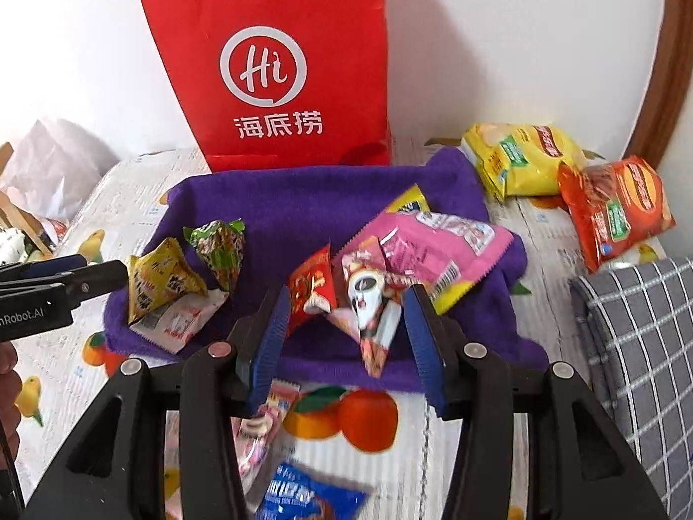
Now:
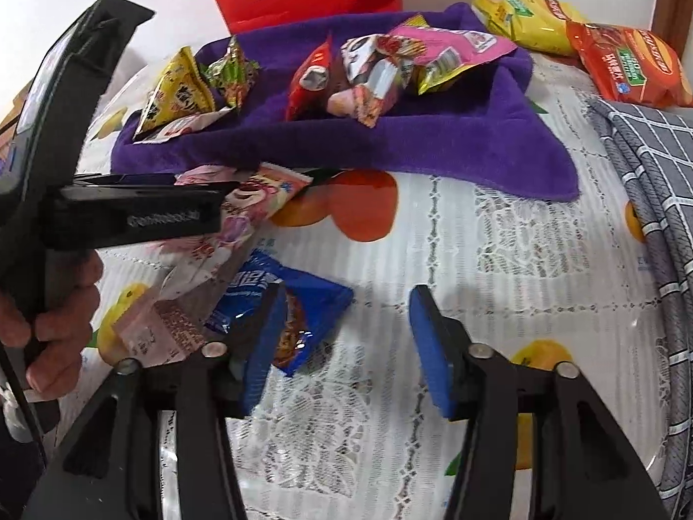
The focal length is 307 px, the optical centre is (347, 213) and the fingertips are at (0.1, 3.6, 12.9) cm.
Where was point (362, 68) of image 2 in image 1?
[370, 322]
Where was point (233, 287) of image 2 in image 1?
[272, 493]
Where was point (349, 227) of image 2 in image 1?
[358, 441]
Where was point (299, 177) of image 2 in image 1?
[302, 391]
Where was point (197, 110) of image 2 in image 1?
[190, 293]
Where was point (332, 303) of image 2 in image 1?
[353, 504]
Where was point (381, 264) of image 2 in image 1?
[386, 470]
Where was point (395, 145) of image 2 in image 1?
[396, 380]
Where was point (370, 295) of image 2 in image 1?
[379, 491]
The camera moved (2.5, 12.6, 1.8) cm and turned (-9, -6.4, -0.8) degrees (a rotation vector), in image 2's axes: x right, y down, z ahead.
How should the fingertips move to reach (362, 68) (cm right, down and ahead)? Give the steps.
Match in image 1: (370, 322)
Lens distortion: too large to triangulate
Depth ≈ 17.1 cm
Right of the camera ≈ 0.9 cm
Down from the camera ≈ -8.8 cm
Offset = (right, down, depth) - fingertips = (0.9, -8.8, 17.1) - (0.1, 3.6, 12.9) = (0.8, -12.4, 4.2) cm
Would closing now pinch that exact spot? no
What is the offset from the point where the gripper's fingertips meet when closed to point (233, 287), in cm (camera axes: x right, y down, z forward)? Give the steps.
Match in image 1: (272, 493)
Lens distortion: too large to triangulate
Depth ≈ 15.2 cm
Right of the camera ≈ -6.1 cm
Down from the camera ≈ 3.9 cm
Offset = (right, down, depth) - fingertips = (-6.1, 3.9, 15.2) - (0.1, 3.6, 12.9) = (-6.2, 0.3, 2.3) cm
Would closing now pinch that exact spot? no
